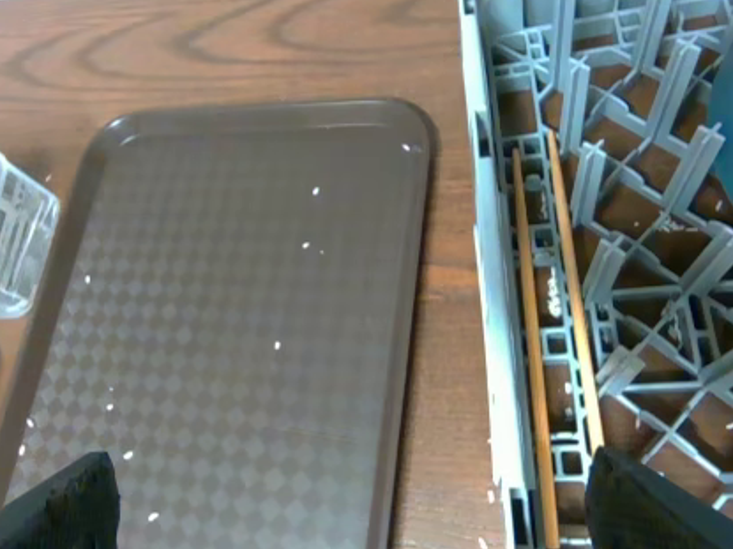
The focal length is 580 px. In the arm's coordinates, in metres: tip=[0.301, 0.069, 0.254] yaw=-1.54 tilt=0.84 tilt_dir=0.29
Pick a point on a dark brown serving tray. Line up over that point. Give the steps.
Dark brown serving tray: at (214, 360)
Spot straight below the gripper: (480, 508)
Error right in the picture ≈ -0.177 m
Error up in the picture ≈ 0.095 m
Picture right, in the arm's axes = (cos(yaw), sin(yaw)) = (cos(-1.54), sin(-1.54)) = (0.031, -1.000)
Picture up, in the arm's axes = (-sin(yaw), cos(yaw)) = (1.000, 0.031)
Move = error right · picture right + error up · picture up = -0.177 · (0.031, -1.000) + 0.095 · (1.000, 0.031) = (0.090, 0.180) m
Goal = tip + move = (0.301, 0.069) + (0.090, 0.180) = (0.391, 0.249) m
Distance to move = √(0.090² + 0.180²) = 0.201 m
Lined up before the move (within 0.02 m)? 0.201 ≥ 0.02, so no
